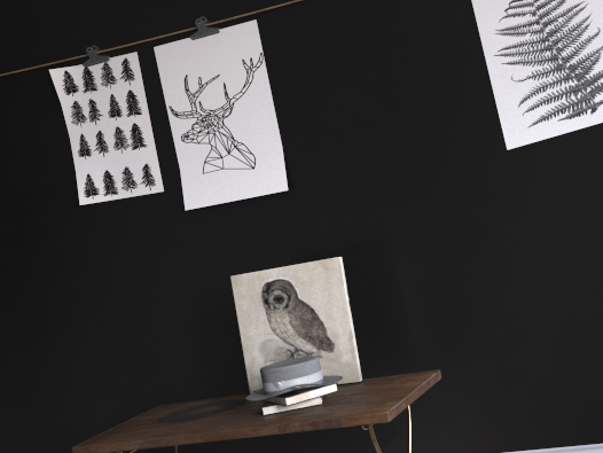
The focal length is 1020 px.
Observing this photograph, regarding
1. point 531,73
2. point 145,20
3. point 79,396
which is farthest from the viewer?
point 79,396

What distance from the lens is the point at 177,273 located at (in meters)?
4.13

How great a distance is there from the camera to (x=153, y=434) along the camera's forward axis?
3.35 m

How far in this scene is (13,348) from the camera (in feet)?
14.8

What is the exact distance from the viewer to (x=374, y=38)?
3694mm

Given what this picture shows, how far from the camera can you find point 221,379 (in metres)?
4.09

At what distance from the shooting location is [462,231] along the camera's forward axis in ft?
11.9

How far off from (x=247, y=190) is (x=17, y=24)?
4.04ft

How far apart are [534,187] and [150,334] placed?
1.70 meters

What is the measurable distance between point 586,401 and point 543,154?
2.89 feet

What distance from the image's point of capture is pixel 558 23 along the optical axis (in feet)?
11.2

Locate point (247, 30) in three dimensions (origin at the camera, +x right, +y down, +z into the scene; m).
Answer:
(-0.20, -0.73, 3.89)

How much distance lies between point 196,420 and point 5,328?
1.44m

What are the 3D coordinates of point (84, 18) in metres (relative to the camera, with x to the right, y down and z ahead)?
(-0.86, -0.82, 4.18)

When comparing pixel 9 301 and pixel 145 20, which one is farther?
pixel 9 301

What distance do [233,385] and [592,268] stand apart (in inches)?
59.2

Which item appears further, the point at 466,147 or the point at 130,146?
the point at 130,146

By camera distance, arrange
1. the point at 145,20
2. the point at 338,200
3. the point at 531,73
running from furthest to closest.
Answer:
the point at 145,20 > the point at 338,200 > the point at 531,73

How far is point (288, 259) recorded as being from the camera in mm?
3920

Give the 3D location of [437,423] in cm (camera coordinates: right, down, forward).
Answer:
(51, 74, 373)

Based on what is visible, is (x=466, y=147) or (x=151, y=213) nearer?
(x=466, y=147)

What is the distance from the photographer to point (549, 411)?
3.56 meters

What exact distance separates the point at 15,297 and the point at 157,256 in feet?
2.46
